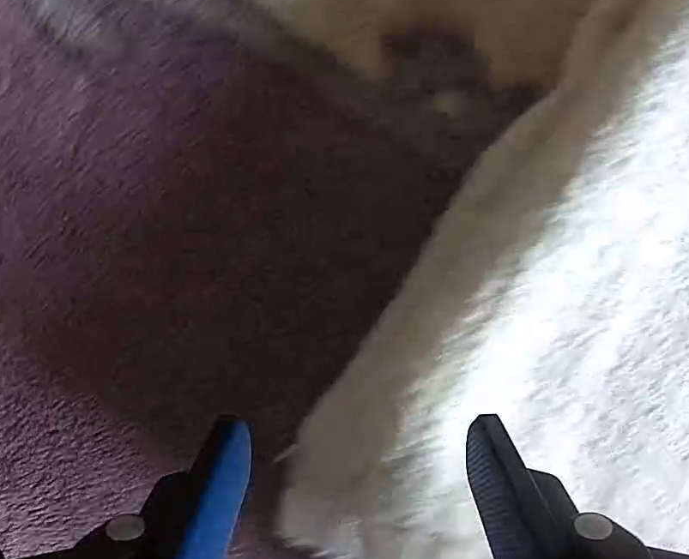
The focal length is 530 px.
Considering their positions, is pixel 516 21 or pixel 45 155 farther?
pixel 516 21

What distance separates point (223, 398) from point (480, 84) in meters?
0.136

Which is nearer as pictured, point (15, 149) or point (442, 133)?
point (15, 149)

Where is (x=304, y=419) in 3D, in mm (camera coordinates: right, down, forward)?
(-13, 44, 163)

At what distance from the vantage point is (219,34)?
152 millimetres

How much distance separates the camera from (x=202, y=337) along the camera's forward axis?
0.155 m

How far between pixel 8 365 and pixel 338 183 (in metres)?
0.119

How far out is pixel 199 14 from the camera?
0.490 ft

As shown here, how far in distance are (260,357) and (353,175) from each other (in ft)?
0.209

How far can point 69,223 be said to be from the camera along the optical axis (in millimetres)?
142

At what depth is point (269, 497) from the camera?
0.163 m

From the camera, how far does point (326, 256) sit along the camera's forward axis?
0.164 m

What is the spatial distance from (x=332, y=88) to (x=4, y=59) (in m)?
0.108

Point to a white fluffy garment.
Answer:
[650,253]

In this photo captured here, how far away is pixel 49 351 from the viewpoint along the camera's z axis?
0.142 m

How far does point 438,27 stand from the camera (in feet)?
0.561

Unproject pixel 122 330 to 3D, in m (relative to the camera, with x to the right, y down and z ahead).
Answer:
(-0.066, 0.015, 0.148)
